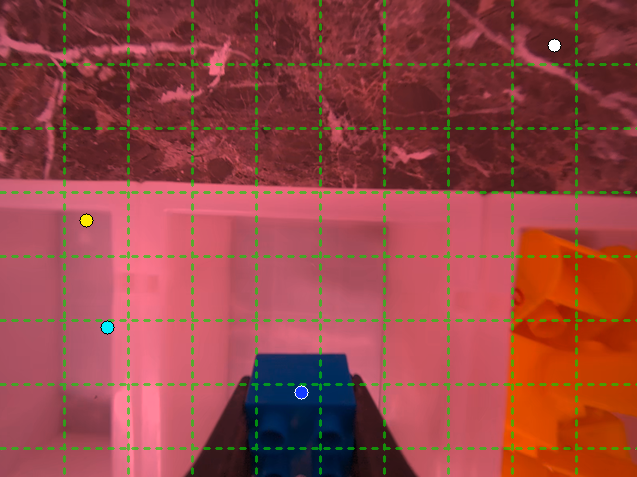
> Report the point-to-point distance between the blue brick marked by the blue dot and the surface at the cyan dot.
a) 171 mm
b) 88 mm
a
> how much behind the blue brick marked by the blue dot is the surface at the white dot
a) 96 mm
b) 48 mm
a
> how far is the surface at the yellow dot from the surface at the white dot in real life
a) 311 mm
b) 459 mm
a
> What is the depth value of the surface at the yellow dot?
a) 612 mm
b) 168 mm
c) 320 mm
b
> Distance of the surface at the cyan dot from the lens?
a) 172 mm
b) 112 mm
a
